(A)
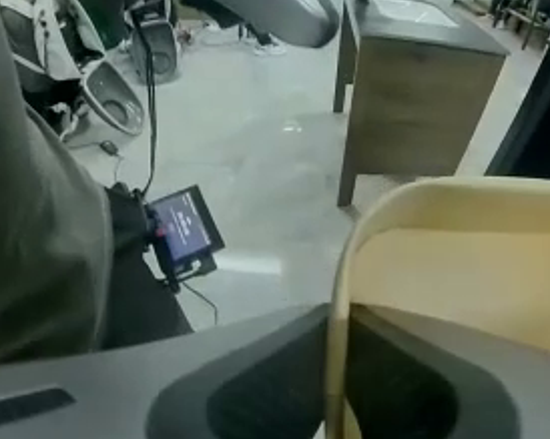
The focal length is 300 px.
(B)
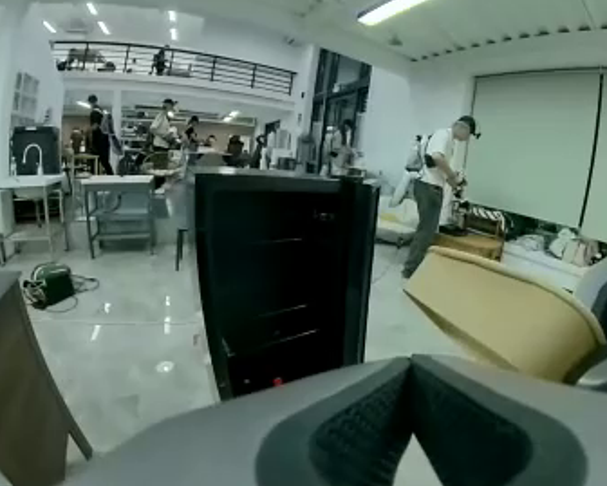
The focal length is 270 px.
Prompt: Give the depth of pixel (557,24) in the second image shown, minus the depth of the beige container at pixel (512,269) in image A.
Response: 53.8 inches

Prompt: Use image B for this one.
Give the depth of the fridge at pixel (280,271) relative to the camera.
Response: 32.7 inches

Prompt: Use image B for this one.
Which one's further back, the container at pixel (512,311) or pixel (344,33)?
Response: pixel (344,33)

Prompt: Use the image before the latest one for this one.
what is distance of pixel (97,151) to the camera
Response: 64.4 inches

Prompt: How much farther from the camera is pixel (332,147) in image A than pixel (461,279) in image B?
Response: 55.2 inches

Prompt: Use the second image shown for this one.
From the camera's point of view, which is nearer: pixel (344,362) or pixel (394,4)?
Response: pixel (344,362)

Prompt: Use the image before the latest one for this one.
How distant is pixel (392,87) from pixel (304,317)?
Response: 35.7 inches

